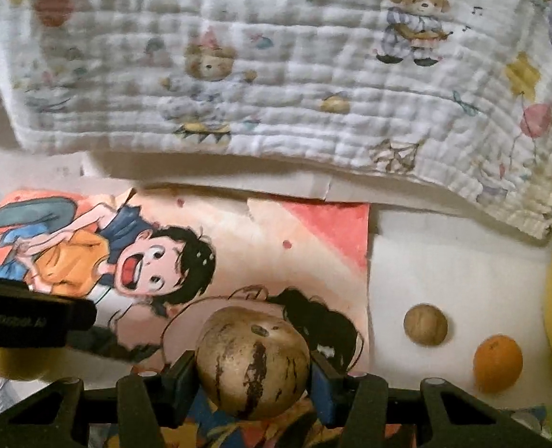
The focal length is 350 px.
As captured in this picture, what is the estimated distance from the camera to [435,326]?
196mm

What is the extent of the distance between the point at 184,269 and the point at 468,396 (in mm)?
213

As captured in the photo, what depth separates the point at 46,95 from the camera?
178 millimetres

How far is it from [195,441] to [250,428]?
0.097 feet

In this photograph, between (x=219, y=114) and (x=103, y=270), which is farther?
(x=103, y=270)

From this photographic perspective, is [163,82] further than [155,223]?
No

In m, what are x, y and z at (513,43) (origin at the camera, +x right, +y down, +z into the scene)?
(0.142, -0.113, 0.158)

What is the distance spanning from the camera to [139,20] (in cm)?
17.6

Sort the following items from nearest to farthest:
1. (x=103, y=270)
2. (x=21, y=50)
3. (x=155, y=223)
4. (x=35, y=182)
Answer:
(x=21, y=50) < (x=103, y=270) < (x=155, y=223) < (x=35, y=182)

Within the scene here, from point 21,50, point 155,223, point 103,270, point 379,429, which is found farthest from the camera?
point 155,223

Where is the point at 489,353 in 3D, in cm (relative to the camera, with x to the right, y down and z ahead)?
(12.8, 7.1, 17.3)

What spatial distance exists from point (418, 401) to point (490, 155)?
18.9cm

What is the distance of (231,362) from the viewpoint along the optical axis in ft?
0.367

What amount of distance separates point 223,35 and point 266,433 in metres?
0.221

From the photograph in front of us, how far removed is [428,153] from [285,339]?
0.161 meters

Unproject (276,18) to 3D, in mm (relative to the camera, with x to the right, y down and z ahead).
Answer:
(2, -118, 179)

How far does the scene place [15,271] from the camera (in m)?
0.238

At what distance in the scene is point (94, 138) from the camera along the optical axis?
0.204 meters

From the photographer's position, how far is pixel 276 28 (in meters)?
0.183

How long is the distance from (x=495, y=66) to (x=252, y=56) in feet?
0.479

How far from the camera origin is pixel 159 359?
7.66 inches

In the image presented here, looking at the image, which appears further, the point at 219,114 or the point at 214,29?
the point at 219,114

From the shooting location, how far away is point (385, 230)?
0.930ft
